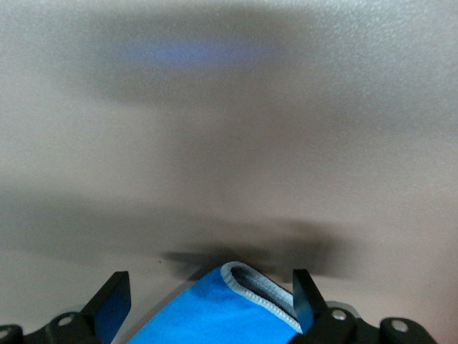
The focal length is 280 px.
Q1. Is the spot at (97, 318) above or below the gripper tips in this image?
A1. below

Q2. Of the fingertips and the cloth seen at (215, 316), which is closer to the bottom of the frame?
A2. the cloth seen at (215, 316)

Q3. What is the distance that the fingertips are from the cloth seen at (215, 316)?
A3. ~0.9 inches

